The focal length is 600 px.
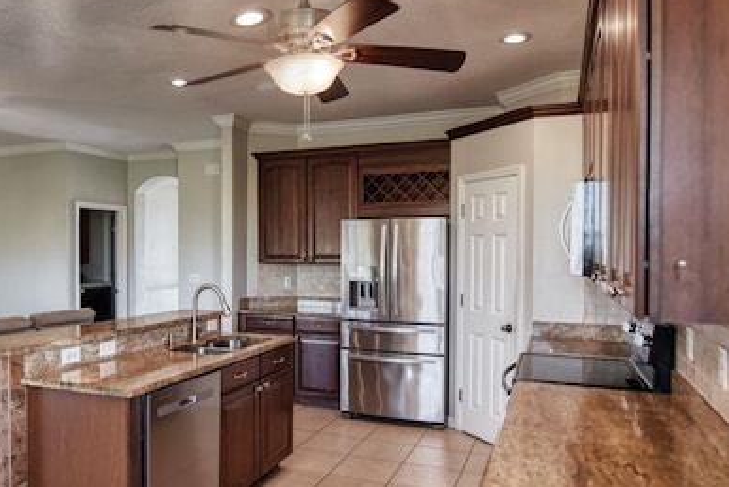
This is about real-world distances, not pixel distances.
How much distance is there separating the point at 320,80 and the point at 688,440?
1.79 meters

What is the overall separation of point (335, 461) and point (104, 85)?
3.39 m

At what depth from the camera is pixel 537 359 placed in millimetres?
3287

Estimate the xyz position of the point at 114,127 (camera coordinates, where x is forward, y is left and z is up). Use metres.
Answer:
(6.15, 2.68, 1.24)

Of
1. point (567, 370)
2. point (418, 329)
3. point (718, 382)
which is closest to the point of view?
point (718, 382)

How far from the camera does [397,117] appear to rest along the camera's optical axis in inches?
232

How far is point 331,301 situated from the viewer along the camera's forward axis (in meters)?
5.93

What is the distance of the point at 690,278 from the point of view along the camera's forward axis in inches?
46.5

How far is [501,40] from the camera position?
3857 mm

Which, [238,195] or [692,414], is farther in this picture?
[238,195]

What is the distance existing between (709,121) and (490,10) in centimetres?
242

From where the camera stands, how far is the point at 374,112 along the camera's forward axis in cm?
569

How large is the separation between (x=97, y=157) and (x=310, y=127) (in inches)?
128

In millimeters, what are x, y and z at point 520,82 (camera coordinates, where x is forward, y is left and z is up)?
(4813, -1174, 1238)

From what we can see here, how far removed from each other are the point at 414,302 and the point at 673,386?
2.64 meters

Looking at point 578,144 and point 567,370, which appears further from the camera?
point 578,144

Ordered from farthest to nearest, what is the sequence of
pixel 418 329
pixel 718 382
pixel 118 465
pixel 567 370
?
pixel 418 329 → pixel 567 370 → pixel 118 465 → pixel 718 382

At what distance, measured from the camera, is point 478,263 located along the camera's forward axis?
192 inches

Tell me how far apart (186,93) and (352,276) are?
2106mm

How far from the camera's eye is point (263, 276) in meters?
6.12

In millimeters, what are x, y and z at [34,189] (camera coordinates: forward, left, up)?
(7153, 4183, 686)

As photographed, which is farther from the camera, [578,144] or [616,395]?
[578,144]

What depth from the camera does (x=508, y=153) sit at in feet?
15.0
